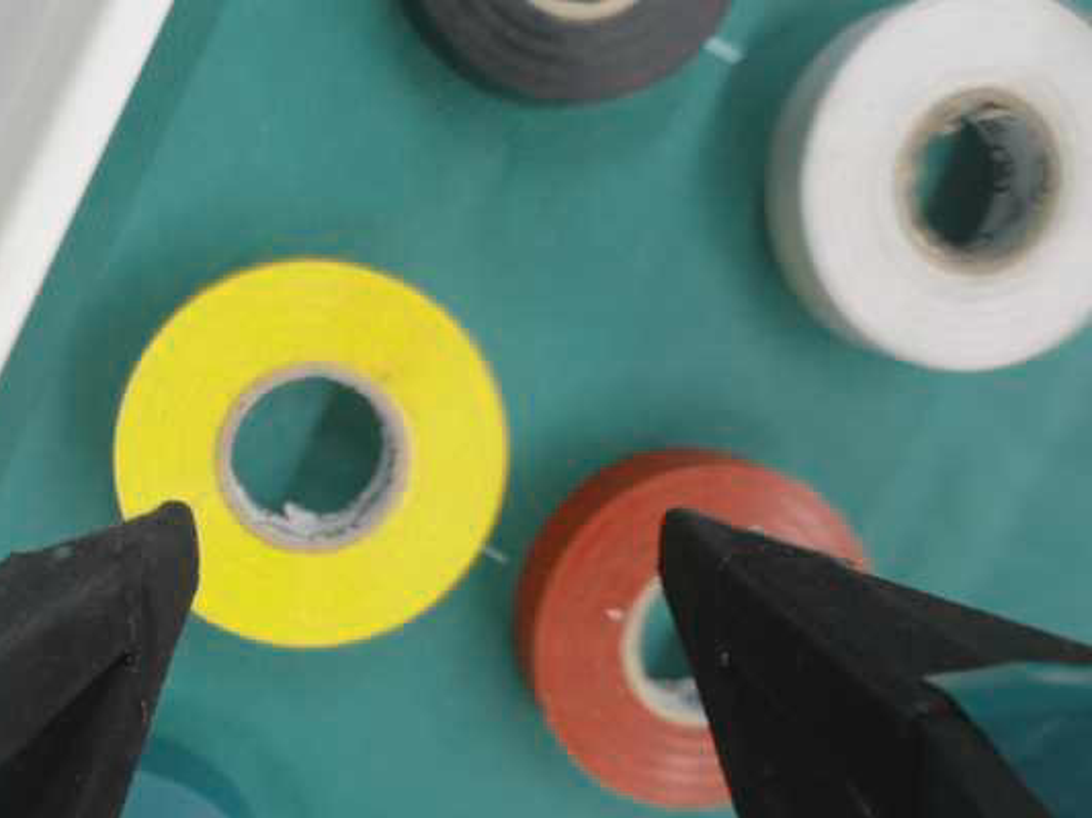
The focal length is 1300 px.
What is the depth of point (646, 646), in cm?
28.7
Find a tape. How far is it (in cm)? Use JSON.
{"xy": [925, 70], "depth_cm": 25.6}
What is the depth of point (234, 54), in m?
0.25
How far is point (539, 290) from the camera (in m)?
0.27
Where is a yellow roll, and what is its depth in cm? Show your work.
Position in the image: (287, 579)
Opposite edges: (199, 293), (428, 606)
Size in pixels = √((428 - 199)² + (606 - 293)²) = 388 px
Actual size ≈ 7.5 cm
Depth = focal length × actual size / size in pixels = 1300 × 7.5 / 388 = 25.1 cm
